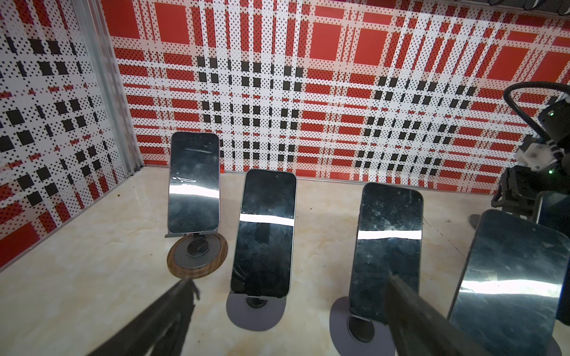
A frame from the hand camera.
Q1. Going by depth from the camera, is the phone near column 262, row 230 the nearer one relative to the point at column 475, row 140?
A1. yep

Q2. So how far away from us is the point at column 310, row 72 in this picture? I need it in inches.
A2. 20.8

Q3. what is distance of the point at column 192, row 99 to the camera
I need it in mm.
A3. 548

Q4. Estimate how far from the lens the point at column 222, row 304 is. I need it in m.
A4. 0.277

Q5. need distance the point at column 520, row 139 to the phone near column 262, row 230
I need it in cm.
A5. 83.5

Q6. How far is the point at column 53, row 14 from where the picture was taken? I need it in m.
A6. 0.387

